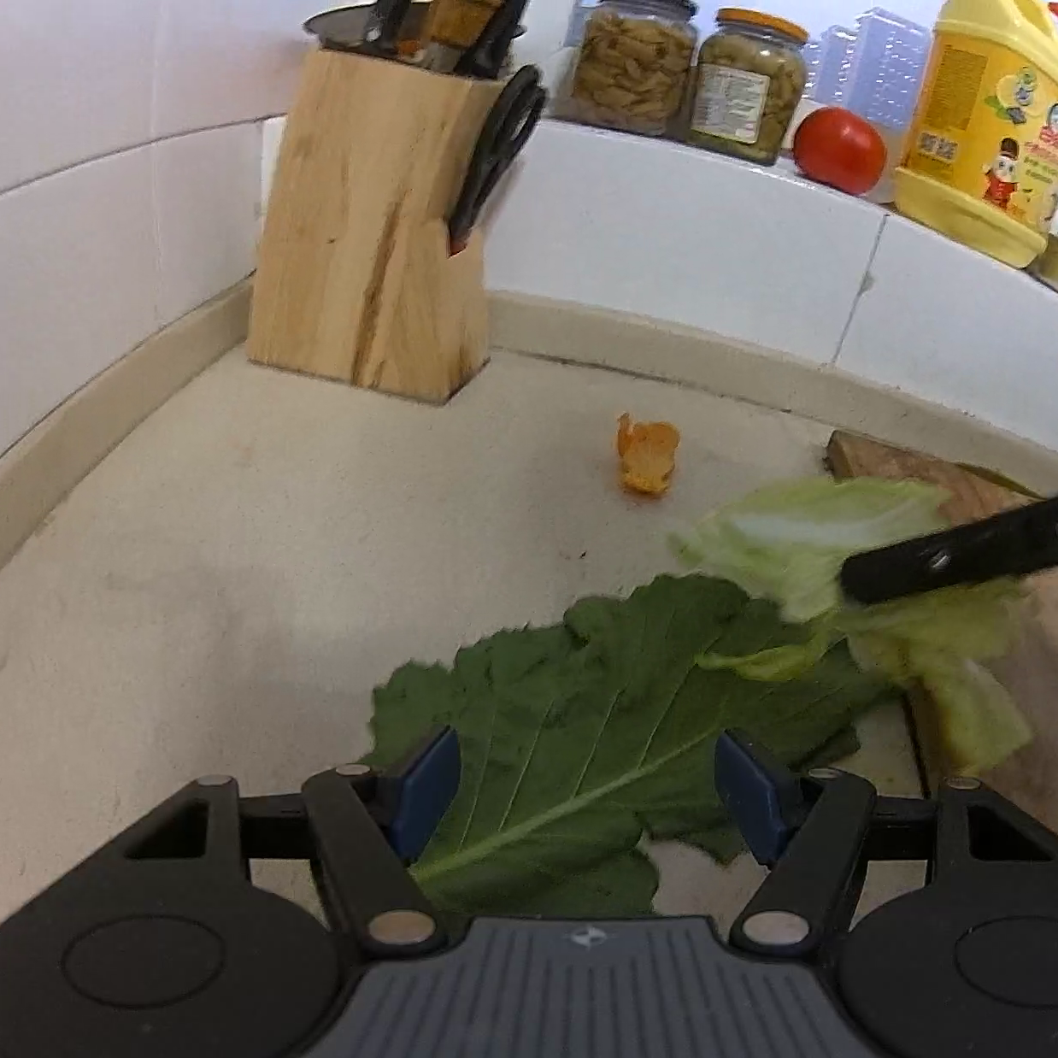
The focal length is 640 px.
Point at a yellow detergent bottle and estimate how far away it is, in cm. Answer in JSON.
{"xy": [1002, 149], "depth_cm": 28.0}
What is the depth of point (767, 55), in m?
0.304
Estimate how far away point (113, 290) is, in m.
0.261
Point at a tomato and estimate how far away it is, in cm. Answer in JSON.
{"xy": [836, 149], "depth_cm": 33.6}
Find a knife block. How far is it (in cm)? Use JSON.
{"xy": [361, 292], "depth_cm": 32.5}
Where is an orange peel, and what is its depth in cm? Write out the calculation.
Pixel: (646, 446)
Edges: (617, 449), (674, 463)
Apparent size = sqrt((674 - 617)^2 + (463 - 449)^2) = 59 px
Actual size ≈ 3.2 cm
Depth = focal length * actual size / apparent size = 640 * 3.2 / 59 = 34.7 cm
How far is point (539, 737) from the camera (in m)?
0.213
